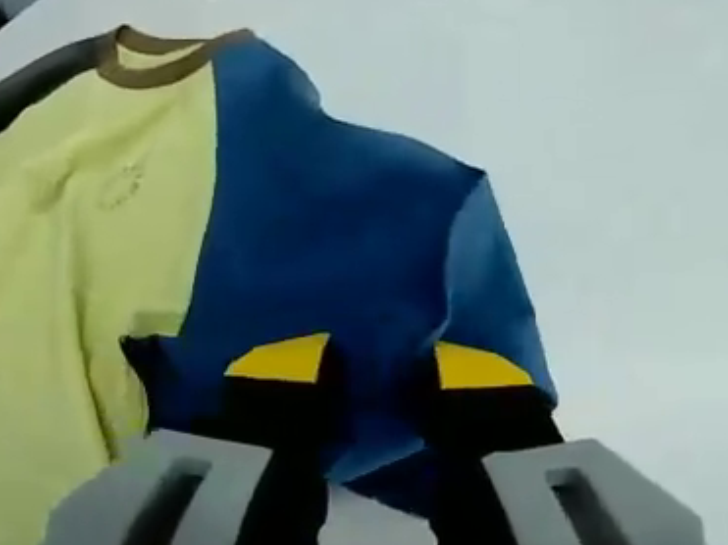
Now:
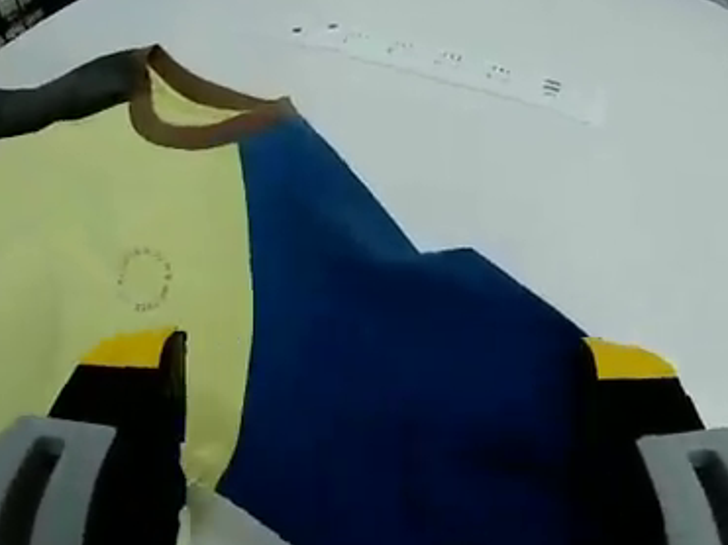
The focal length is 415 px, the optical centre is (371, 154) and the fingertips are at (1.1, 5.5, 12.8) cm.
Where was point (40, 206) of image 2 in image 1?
[30, 166]
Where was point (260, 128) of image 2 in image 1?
[226, 50]
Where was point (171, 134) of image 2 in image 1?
[144, 77]
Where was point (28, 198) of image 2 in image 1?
[16, 165]
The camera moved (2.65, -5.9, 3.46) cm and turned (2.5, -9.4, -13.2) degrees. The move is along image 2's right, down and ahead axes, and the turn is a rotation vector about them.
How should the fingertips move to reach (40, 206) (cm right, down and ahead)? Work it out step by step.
Same point in image 1: (30, 166)
Lens distortion: large, but it mostly cancels out here
Without the rotation = (30, 166) rotated by (-2.5, 9.4, 13.2) degrees = (135, 119)
Shift in x = 135 - 40 = 95 px
Pixels from centre = 135 - 371 = -236 px
Depth = (focal length * move right - pixels from centre * move ahead) / shift = (415 * 2.65 - (-236) * 3.46) / 95 = (1099.75 - (-816.56)) / 95 = 1916.31 / 95 = 20.2 cm
Right of the camera: about -21.3 cm
Down from the camera: about 3.4 cm
From the fingertips = (right, down, depth) - fingertips = (-21.3, 3.4, 20.2) - (1.1, 5.5, 12.8) = (-22.4, -2.1, 7.4) cm
Between the fingers? no
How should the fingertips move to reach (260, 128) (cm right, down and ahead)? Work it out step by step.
Same point in image 1: (226, 50)
Lens distortion: too large to triangulate
Estimated depth: about 25.0 cm
Right of the camera: about -6.9 cm
Down from the camera: about -1.6 cm
From the fingertips = (right, down, depth) - fingertips = (-6.9, -1.6, 25.0) - (1.1, 5.5, 12.8) = (-8.0, -7.1, 12.2) cm
Between the fingers? no
